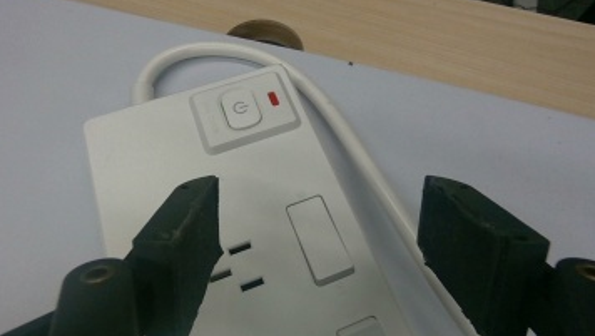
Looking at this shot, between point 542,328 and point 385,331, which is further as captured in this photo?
point 385,331

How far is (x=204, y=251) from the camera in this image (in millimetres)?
81

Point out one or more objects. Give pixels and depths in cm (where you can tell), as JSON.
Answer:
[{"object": "red indicator", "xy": [271, 99], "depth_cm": 14.6}, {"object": "white cord", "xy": [375, 178]}, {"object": "power button", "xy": [236, 109], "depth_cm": 14.3}]

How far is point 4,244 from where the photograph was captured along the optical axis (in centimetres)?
14.2

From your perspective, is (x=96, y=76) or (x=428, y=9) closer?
(x=96, y=76)

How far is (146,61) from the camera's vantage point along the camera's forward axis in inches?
7.31

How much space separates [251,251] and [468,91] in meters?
0.138

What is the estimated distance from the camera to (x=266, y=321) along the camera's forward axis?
0.369ft

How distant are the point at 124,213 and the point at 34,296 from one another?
53 millimetres

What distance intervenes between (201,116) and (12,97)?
10.6cm

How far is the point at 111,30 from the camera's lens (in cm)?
19.3

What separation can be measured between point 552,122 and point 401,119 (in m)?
0.075

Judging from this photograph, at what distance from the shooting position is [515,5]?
1.108 meters

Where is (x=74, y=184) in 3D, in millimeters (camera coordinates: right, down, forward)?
(-97, 7, 155)

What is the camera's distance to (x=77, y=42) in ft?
0.618

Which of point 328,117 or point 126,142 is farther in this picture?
point 328,117

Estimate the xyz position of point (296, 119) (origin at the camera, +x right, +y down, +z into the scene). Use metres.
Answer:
(0.000, -0.019, 0.143)

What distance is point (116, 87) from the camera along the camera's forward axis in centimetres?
17.8
